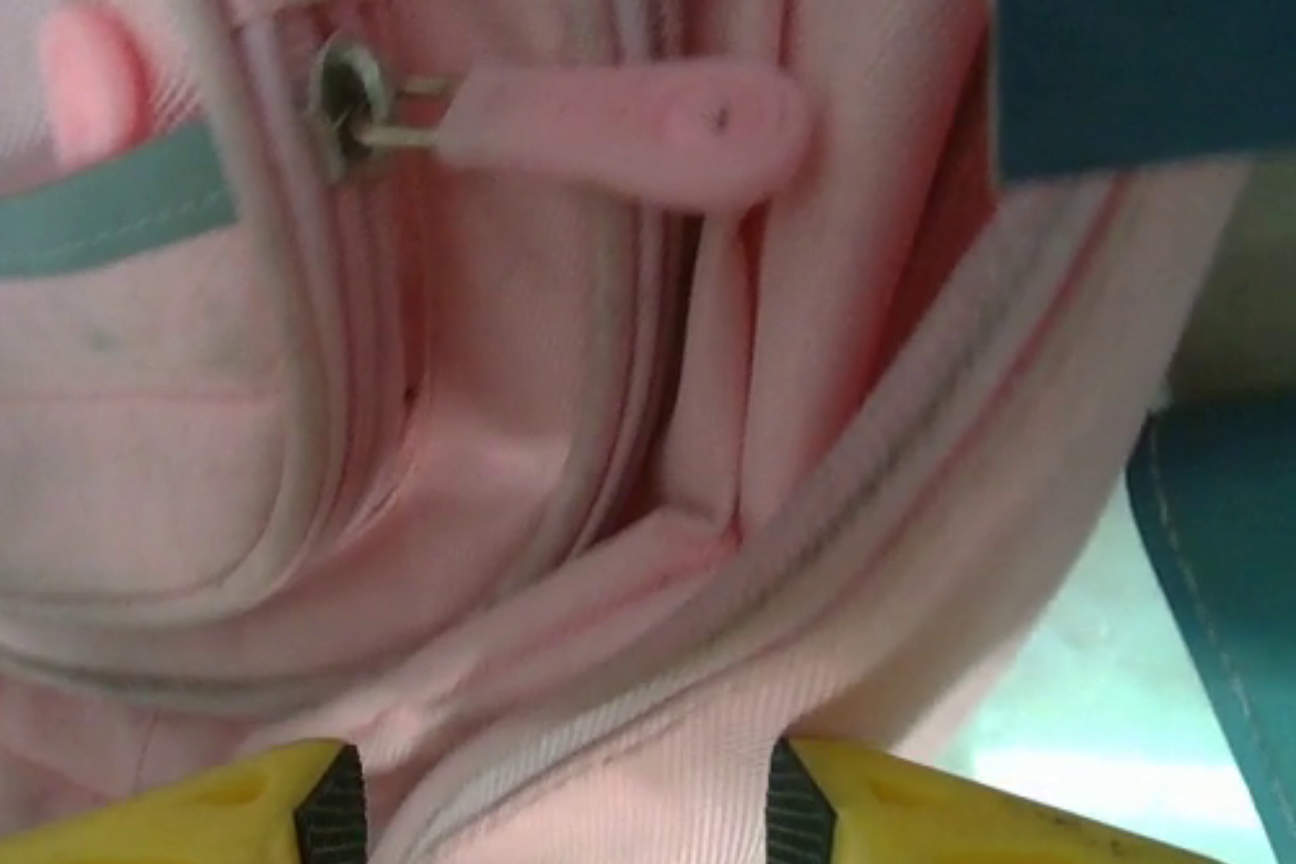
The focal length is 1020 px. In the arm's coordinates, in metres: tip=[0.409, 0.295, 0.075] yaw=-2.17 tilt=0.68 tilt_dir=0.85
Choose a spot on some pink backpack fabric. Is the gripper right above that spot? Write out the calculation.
Pink backpack fabric: at (627, 430)
Going straight down, the gripper lands at: (613, 748)
Error right in the image: about -0.010 m
Error up in the image: about 0.025 m
Image right, in the arm's axes = (cos(yaw), sin(yaw)) = (cos(-2.17), sin(-2.17)) = (-0.564, -0.826)
Image up, in the arm's axes = (-sin(yaw), cos(yaw)) = (0.826, -0.564)
Move = error right * image right + error up * image up = -0.010 * (-0.564, -0.826) + 0.025 * (0.826, -0.564) = (0.026, -0.006) m
New position = tip + move = (0.409, 0.295) + (0.026, -0.006) = (0.435, 0.289) m
Length of the move = sqrt(0.026^2 + (-0.006)^2) = 0.027 m
Lined up (within 0.02 m)? 0.027 >= 0.02, so no
